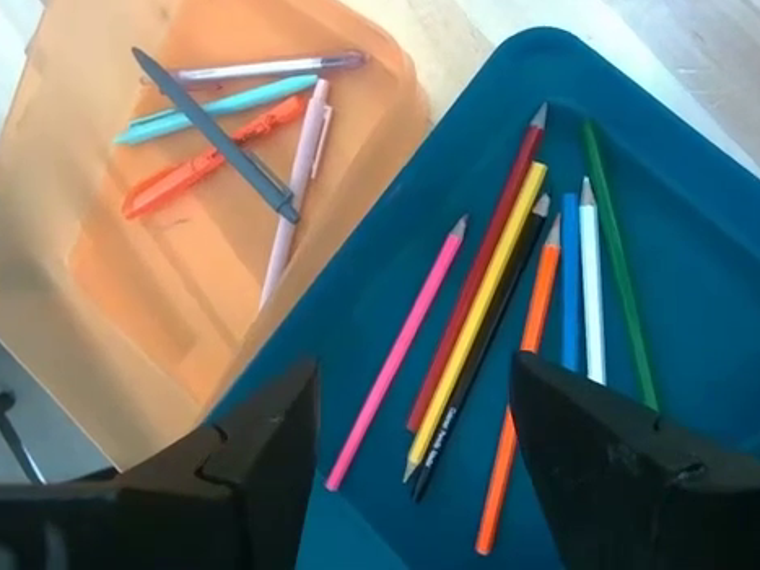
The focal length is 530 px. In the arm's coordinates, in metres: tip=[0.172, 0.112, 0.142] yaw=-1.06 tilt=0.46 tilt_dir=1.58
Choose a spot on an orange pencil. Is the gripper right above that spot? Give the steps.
Orange pencil: pixel (552, 245)
Where the gripper would land: (515, 277)
Error right in the picture ~ 0.016 m
Error up in the picture ~ 0.015 m
Picture right, in the arm's axes = (cos(yaw), sin(yaw)) = (cos(-1.06), sin(-1.06)) = (0.489, -0.872)
Picture up, in the arm's axes = (-sin(yaw), cos(yaw)) = (0.872, 0.489)
Move = error right * picture right + error up * picture up = 0.016 * (0.489, -0.872) + 0.015 * (0.872, 0.489) = (0.021, -0.007) m
Target = tip + move = (0.172, 0.112) + (0.021, -0.007) = (0.193, 0.105) m
Distance to move = sqrt(0.021**2 + (-0.007)**2) = 0.022 m
Lined up (within 0.02 m)? 0.022 >= 0.02, so no
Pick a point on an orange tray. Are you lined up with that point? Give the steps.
Orange tray: pixel (114, 298)
Where the gripper would land: (515, 277)
Error right in the picture ~ -0.263 m
Error up in the picture ~ -0.029 m
Picture right, in the arm's axes = (cos(yaw), sin(yaw)) = (cos(-1.06), sin(-1.06)) = (0.489, -0.872)
Picture up, in the arm's axes = (-sin(yaw), cos(yaw)) = (0.872, 0.489)
Move = error right * picture right + error up * picture up = -0.263 * (0.489, -0.872) + (-0.029) * (0.872, 0.489) = (-0.154, 0.215) m
Target = tip + move = (0.172, 0.112) + (-0.154, 0.215) = (0.018, 0.327) m
Distance to move = sqrt((-0.154)**2 + 0.215**2) = 0.264 m
Lined up (within 0.02 m)? 0.264 >= 0.02, so no
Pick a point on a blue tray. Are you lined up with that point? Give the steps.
Blue tray: pixel (759, 293)
Where the gripper would land: (515, 277)
Error right in the picture ~ 0.096 m
Error up in the picture ~ -0.002 m
Picture right, in the arm's axes = (cos(yaw), sin(yaw)) = (cos(-1.06), sin(-1.06)) = (0.489, -0.872)
Picture up, in the arm's axes = (-sin(yaw), cos(yaw)) = (0.872, 0.489)
Move = error right * picture right + error up * picture up = 0.096 * (0.489, -0.872) + (-0.002) * (0.872, 0.489) = (0.045, -0.085) m
Target = tip + move = (0.172, 0.112) + (0.045, -0.085) = (0.217, 0.027) m
Distance to move = sqrt(0.045**2 + (-0.085)**2) = 0.096 m
Lined up (within 0.02 m)? 0.096 >= 0.02, so no
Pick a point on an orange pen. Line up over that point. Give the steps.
Orange pen: pixel (161, 186)
Where the gripper would land: (515, 277)
Error right in the picture ~ -0.212 m
Error up in the picture ~ 0.044 m
Picture right, in the arm's axes = (cos(yaw), sin(yaw)) = (cos(-1.06), sin(-1.06)) = (0.489, -0.872)
Picture up, in the arm's axes = (-sin(yaw), cos(yaw)) = (0.872, 0.489)
Move = error right * picture right + error up * picture up = -0.212 * (0.489, -0.872) + 0.044 * (0.872, 0.489) = (-0.065, 0.206) m
Target = tip + move = (0.172, 0.112) + (-0.065, 0.206) = (0.107, 0.318) m
Distance to move = sqrt((-0.065)**2 + 0.206**2) = 0.216 m
Lined up already (within 0.02 m)? 0.216 >= 0.02, so no
